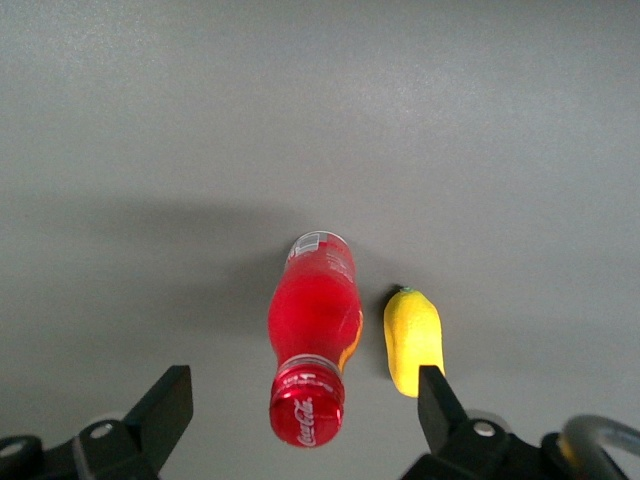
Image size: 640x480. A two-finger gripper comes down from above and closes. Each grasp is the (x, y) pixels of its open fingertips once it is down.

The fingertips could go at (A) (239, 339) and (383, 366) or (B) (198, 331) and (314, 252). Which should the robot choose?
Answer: A

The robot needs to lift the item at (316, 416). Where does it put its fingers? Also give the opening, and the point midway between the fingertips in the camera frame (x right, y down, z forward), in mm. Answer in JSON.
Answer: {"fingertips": [[230, 340], [390, 378]], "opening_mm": 67, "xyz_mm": [-5, 48, 155]}

